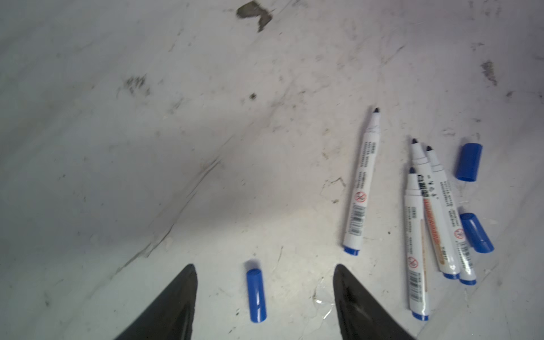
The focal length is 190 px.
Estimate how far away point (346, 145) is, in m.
0.182
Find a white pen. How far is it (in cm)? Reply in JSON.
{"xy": [371, 137], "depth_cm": 18.2}
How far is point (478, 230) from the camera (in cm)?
18.1
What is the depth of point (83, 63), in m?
0.158
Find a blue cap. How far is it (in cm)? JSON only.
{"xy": [471, 151], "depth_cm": 18.8}
